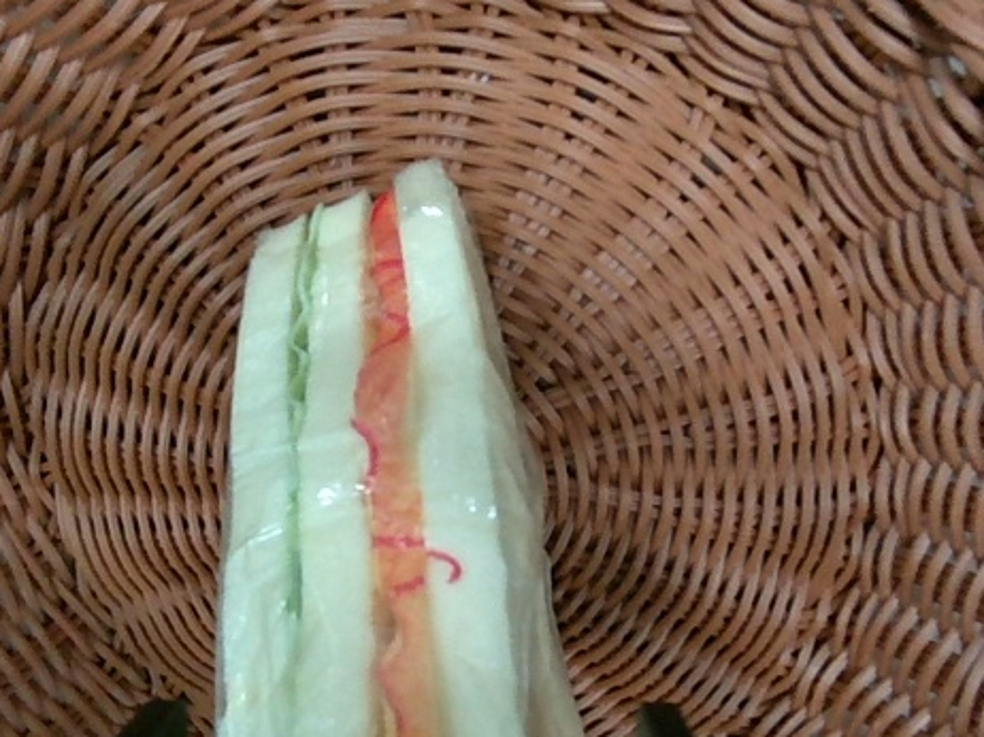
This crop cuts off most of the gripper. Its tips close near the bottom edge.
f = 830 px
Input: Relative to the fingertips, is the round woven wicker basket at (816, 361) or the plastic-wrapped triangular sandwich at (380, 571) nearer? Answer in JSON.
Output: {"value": "plastic-wrapped triangular sandwich"}
